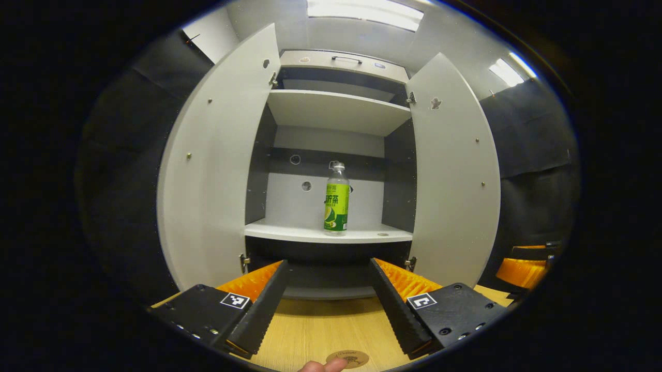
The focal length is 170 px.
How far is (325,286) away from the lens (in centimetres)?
40.9

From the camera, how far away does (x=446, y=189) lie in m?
0.301

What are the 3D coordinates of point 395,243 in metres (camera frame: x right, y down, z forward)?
(0.216, 0.204, 0.484)

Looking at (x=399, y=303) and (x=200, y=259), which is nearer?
(x=399, y=303)

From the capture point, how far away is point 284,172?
1.997 feet

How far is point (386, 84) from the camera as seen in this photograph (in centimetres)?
47.6

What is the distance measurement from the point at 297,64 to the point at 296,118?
24.1 cm

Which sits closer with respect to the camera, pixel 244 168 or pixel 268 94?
pixel 244 168

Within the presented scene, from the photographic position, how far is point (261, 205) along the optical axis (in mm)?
536

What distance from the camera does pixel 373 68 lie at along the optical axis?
432 mm

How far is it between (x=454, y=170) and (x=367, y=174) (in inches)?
15.40

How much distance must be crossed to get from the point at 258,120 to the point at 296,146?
257 mm

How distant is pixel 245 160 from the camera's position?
32.8 cm

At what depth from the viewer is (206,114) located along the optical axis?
0.492ft

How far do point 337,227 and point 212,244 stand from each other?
28.1 cm

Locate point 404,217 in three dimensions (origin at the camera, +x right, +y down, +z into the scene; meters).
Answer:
(0.234, 0.104, 0.476)

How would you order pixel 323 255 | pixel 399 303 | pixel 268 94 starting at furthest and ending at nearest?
pixel 323 255 > pixel 268 94 > pixel 399 303
